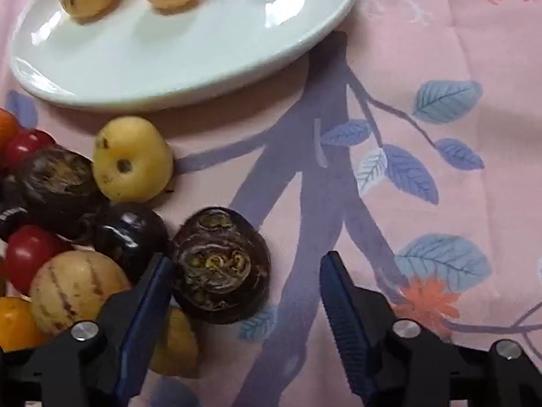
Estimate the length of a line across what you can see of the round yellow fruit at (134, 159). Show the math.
Physical span ≈ 3.6 cm
Edge pixels: (92, 159), (173, 159)
Apparent span = 173 - 92 = 81 px
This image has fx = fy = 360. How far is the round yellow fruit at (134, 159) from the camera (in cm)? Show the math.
Depth = focal length · physical span / apparent span = 360 · 3.6 / 81 = 16.0 cm
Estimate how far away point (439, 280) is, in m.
0.128
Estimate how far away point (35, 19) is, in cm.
23.7
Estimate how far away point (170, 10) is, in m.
0.240
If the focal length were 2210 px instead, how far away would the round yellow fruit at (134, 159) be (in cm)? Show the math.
Depth = focal length · physical span / apparent span = 2210 · 3.6 / 81 = 98.2 cm
